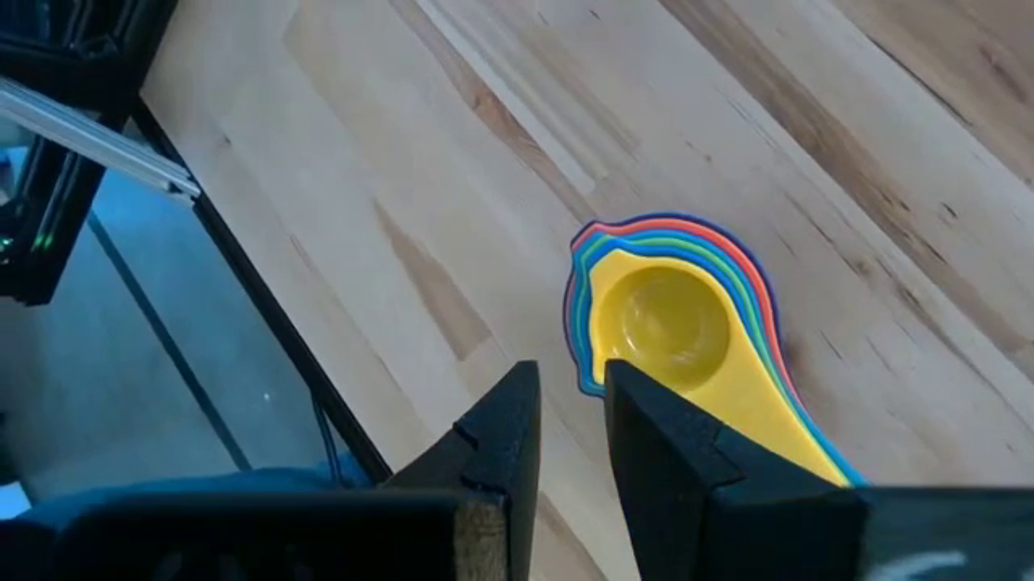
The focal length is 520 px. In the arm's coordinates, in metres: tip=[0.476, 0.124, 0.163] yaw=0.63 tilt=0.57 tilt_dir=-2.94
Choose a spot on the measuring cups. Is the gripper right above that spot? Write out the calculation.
Measuring cups: pixel (671, 323)
Where the gripper would land: (688, 312)
Offset right in the image ≈ -0.006 m
Offset up in the image ≈ -0.005 m
Image right, in the arm's axes = (cos(yaw), sin(yaw)) = (cos(0.63), sin(0.63)) = (0.808, 0.589)
Image up, in the arm's axes = (-sin(yaw), cos(yaw)) = (-0.589, 0.808)
Move = offset right × image right + offset up × image up = -0.006 × (0.808, 0.589) + (-0.005) × (-0.589, 0.808) = (-0.002, -0.008) m
Target = tip + move = (0.476, 0.124) + (-0.002, -0.008) = (0.474, 0.116) m
Distance to move = √((-0.002)² + (-0.008)²) = 0.008 m
Lined up (within 0.02 m)? 0.008 < 0.02, so yes
